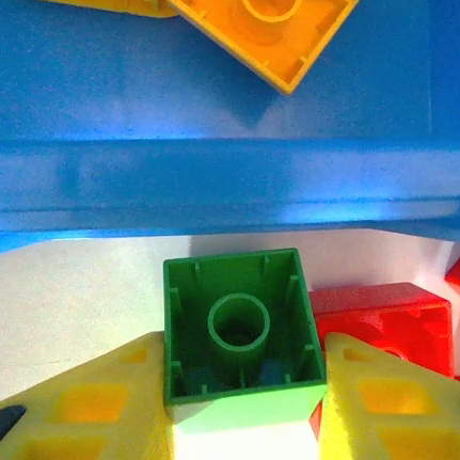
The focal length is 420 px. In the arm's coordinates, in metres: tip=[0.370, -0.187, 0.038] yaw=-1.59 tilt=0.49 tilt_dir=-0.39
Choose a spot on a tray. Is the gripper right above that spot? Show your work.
Tray: pixel (218, 183)
Spot straight below the gripper: (246, 359)
Error right in the image ≈ -0.010 m
Error up in the image ≈ 0.037 m
Image right, in the arm's axes = (cos(yaw), sin(yaw)) = (cos(-1.59), sin(-1.59)) = (-0.019, -1.000)
Image up, in the arm's axes = (-sin(yaw), cos(yaw)) = (1.000, -0.019)
Move = error right × image right + error up × image up = -0.010 × (-0.019, -1.000) + 0.037 × (1.000, -0.019) = (0.037, 0.009) m
Target = tip + move = (0.370, -0.187) + (0.037, 0.009) = (0.407, -0.178) m
Distance to move = √(0.037² + 0.009²) = 0.038 m
Lined up (within 0.02 m)? 0.038 ≥ 0.02, so no
